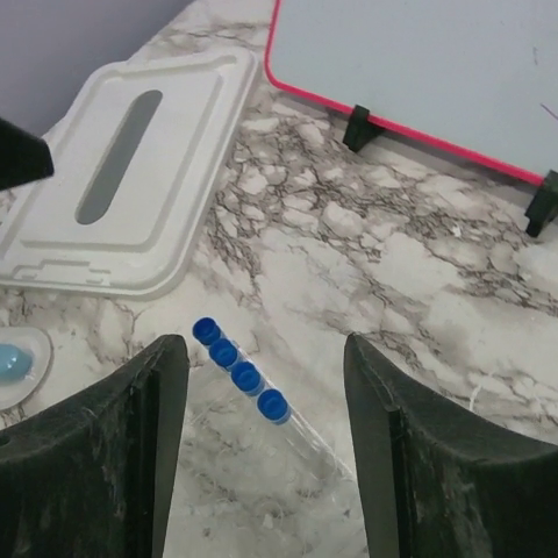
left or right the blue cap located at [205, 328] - Left
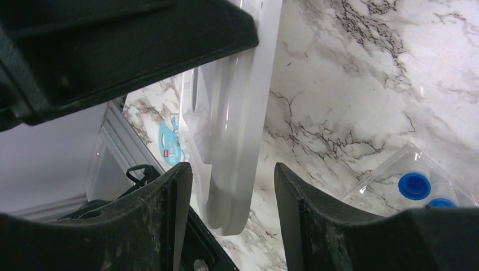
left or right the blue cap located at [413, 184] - Right
